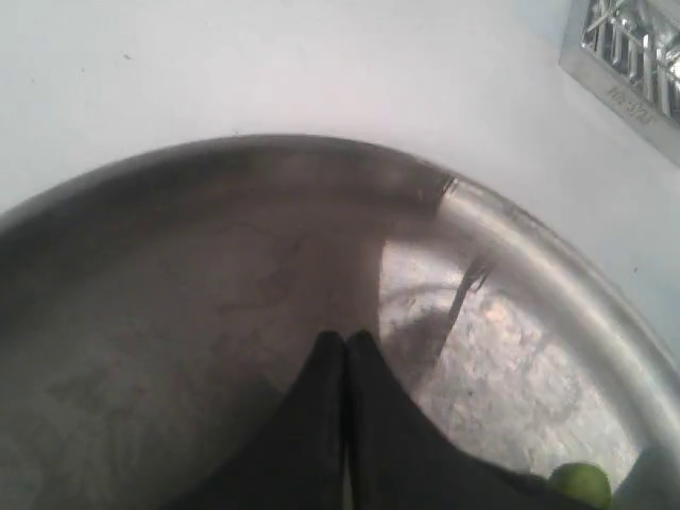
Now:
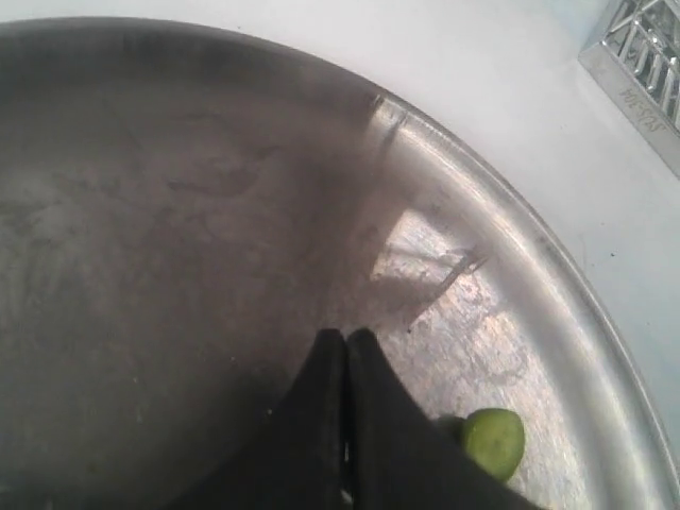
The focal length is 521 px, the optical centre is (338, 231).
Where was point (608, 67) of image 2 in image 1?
[591, 69]
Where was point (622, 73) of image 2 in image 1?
[606, 73]
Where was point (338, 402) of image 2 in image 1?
on the gripper
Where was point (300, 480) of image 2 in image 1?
on the gripper
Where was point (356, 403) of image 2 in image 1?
on the gripper
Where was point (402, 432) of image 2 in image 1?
on the gripper
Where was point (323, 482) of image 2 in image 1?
on the gripper
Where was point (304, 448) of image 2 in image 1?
on the gripper
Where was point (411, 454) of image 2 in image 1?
on the gripper
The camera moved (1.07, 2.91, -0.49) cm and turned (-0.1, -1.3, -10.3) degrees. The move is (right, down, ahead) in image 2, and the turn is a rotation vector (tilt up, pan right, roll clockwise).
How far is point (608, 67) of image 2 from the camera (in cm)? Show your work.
Match in image 1: (591, 69)
Lens distortion: small
Without the rotation = (591, 69) rotated by (0.1, 1.3, 10.3) degrees = (631, 116)
Shift in y = 116 - 67 = 49 px
Pixels from centre = 116 - 231 = -115 px
Depth = (focal length * move down - pixels from centre * move ahead) / shift = (521 * 2.91 - (-115) * (-0.49)) / 49 = (1516.11 - 56.35) / 49 = 1459.76 / 49 = 29.8 cm
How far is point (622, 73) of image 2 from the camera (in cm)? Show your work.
Match in image 1: (606, 73)
Lens distortion: small
Without the rotation = (606, 73) rotated by (0.1, 1.3, 10.3) degrees = (646, 122)
Shift in y = 122 - 73 = 49 px
Pixels from centre = 122 - 231 = -109 px
Depth = (focal length * move down - pixels from centre * move ahead) / shift = (521 * 2.91 - (-109) * (-0.49)) / 49 = (1516.11 - 53.41) / 49 = 1462.7 / 49 = 29.9 cm
